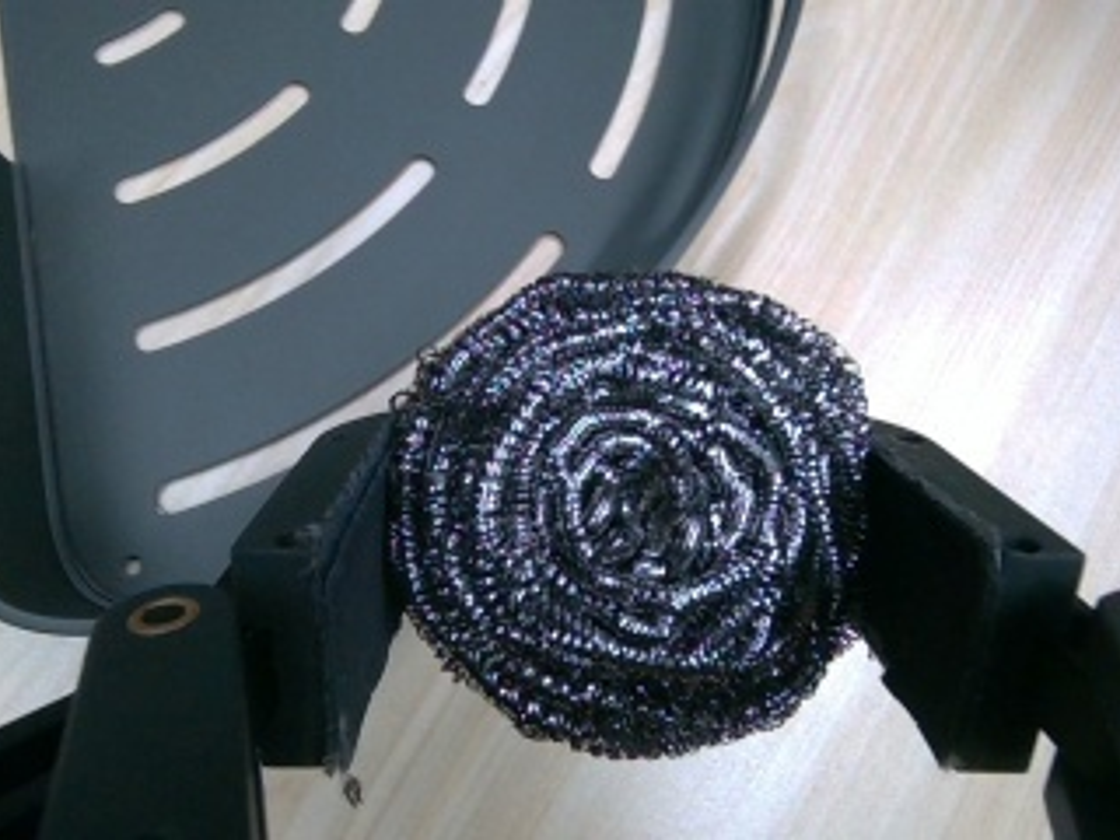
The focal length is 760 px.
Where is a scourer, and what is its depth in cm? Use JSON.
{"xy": [635, 421], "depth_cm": 8.5}
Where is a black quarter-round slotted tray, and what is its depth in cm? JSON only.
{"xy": [89, 411], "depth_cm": 18.1}
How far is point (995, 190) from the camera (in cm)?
21.9
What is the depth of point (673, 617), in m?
0.083
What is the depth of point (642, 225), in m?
0.203
